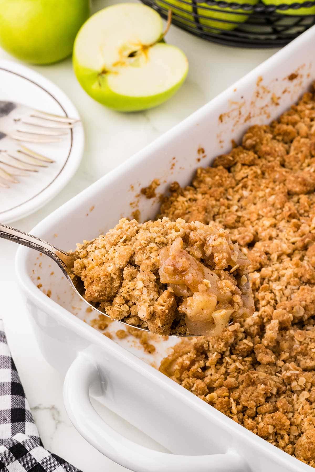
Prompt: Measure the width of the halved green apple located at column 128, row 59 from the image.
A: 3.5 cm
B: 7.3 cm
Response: B

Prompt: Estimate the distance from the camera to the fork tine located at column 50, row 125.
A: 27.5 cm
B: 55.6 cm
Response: B

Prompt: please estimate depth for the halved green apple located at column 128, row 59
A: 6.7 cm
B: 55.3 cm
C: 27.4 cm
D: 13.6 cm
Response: B

